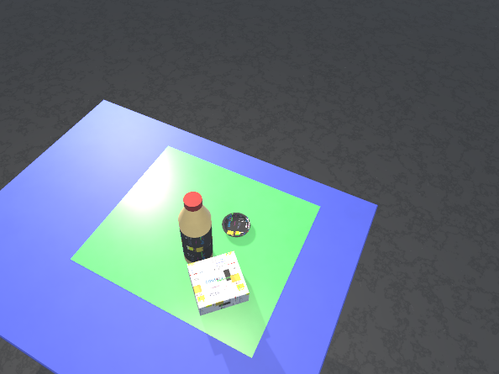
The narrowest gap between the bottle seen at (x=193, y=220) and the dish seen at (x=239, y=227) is 3.7cm.
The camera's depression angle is 52°.
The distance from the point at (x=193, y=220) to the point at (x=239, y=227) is 17.7cm.
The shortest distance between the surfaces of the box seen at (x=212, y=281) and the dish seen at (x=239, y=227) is 4.4cm.
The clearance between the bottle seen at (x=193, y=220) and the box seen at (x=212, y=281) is 0.5cm.
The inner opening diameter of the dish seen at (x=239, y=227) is 4.9cm.
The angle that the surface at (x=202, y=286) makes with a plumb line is 90°.
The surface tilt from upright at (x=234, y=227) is 90°.
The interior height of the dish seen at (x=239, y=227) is 0.8cm.
